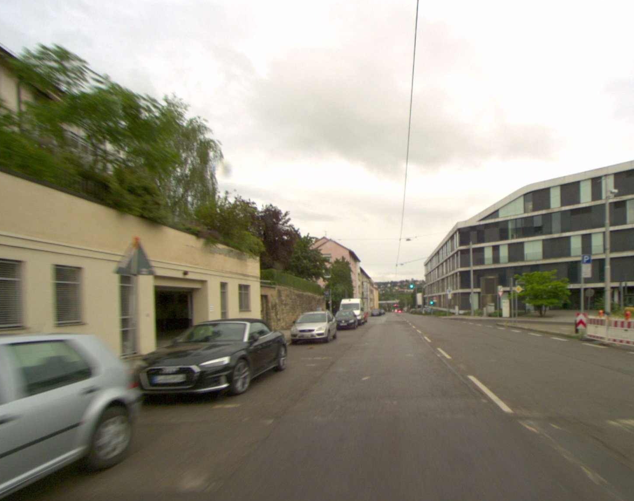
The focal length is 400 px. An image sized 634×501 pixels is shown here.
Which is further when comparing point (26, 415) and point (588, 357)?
point (588, 357)

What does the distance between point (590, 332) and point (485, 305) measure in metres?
39.1

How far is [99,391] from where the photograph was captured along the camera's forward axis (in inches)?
172

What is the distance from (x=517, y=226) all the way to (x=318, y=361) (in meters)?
54.4

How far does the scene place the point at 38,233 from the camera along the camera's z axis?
9.92m

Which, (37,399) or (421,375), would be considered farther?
(421,375)

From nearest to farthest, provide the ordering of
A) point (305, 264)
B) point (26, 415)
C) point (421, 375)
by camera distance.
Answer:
point (26, 415) < point (421, 375) < point (305, 264)

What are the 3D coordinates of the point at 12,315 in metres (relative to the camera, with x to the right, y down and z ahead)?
(-6.06, 1.41, 9.26)

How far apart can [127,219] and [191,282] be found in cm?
404

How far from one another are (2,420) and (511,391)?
27.2 feet

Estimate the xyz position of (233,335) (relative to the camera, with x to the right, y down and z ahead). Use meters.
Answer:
(-2.01, 2.16, 10.34)

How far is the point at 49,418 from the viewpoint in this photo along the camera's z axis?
3.73m

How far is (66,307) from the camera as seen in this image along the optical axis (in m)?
10.8

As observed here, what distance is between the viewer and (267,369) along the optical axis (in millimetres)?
8957

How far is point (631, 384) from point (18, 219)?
556 inches

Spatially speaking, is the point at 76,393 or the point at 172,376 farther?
the point at 172,376

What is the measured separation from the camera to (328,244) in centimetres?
7459

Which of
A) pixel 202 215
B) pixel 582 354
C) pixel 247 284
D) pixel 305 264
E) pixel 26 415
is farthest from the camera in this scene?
pixel 305 264

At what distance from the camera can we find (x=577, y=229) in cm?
4955

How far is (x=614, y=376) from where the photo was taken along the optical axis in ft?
30.2

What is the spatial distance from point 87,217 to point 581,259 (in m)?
55.6

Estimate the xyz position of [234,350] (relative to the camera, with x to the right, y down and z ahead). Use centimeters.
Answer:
(-156, 201, 808)

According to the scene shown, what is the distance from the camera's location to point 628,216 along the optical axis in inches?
1760
